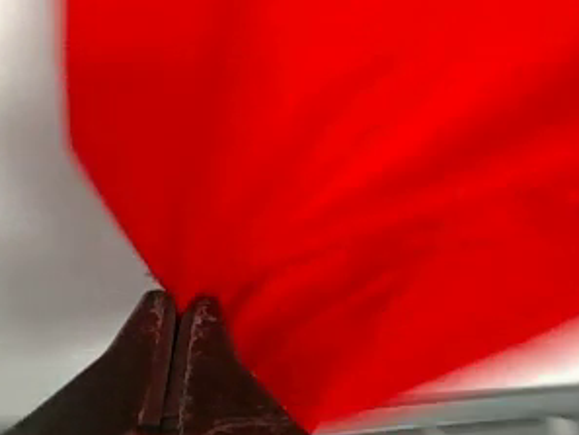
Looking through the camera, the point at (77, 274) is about 27.0 centimeters away.
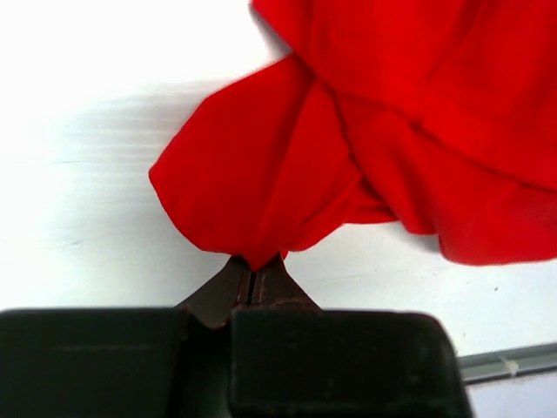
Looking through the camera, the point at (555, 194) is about 19.2 centimeters away.
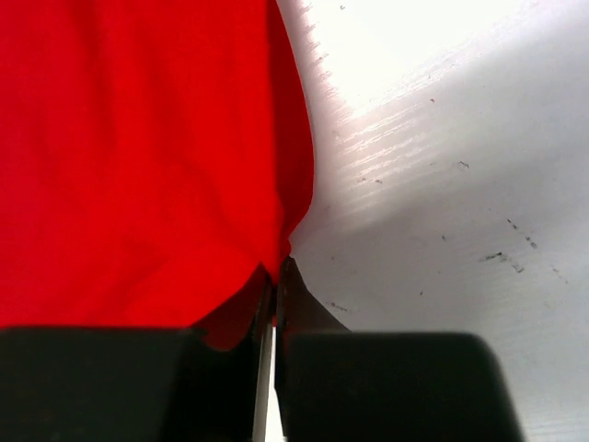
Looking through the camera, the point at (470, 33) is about 10.6 centimeters away.
